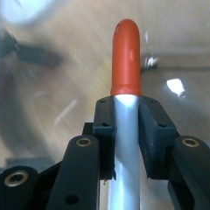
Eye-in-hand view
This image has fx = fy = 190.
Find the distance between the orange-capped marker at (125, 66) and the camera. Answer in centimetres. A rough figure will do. Estimated at 10 centimetres.
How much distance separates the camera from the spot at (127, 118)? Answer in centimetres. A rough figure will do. That's 10 centimetres.
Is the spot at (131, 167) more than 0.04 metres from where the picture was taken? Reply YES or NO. YES
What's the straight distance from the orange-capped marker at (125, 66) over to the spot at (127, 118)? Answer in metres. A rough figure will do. About 0.03 metres.
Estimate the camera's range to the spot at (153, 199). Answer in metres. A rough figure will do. Maybe 0.16 metres.
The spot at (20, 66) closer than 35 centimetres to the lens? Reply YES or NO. YES
